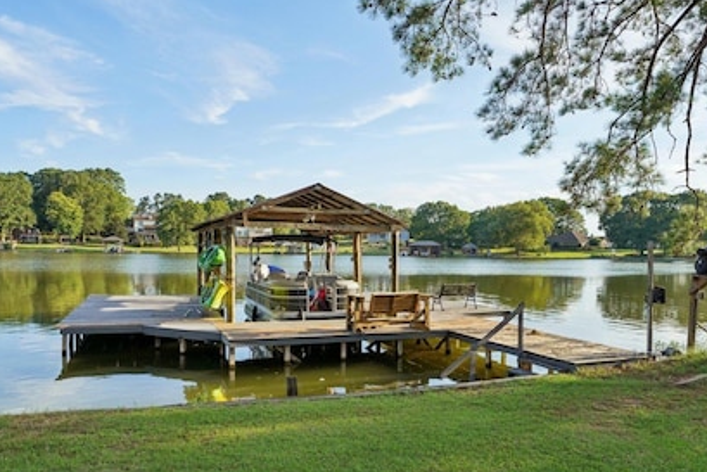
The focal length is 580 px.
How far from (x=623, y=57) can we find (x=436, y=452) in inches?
336

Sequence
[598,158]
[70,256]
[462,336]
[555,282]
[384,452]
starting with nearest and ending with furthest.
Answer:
[384,452], [598,158], [462,336], [555,282], [70,256]

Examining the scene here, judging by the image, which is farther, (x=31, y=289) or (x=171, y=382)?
(x=31, y=289)

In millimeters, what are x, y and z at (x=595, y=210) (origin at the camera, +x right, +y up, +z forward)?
(3984, 410, 9565)

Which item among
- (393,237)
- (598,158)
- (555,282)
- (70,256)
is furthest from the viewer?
(70,256)

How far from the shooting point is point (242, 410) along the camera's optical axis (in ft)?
19.0

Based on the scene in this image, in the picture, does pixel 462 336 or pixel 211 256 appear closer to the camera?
pixel 462 336

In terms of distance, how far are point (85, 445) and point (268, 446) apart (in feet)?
4.81

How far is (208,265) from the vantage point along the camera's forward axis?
16018 millimetres

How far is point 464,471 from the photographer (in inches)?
153

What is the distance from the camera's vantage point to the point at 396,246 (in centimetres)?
1605

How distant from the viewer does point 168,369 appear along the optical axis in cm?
1186

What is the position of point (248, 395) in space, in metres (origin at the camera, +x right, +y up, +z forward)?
(-1.82, -2.75, 9.82)

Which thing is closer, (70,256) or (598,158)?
(598,158)

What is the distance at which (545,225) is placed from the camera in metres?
78.6

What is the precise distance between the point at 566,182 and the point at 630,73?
2.47 meters

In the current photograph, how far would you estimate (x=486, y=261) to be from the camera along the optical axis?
67079 mm

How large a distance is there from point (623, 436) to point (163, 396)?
726 centimetres

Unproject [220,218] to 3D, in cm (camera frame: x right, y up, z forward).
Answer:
(-331, 40, 1440)

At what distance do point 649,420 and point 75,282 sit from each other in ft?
103

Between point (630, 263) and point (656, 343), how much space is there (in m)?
59.4

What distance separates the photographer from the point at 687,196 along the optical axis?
10.1m

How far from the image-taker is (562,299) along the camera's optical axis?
2512cm
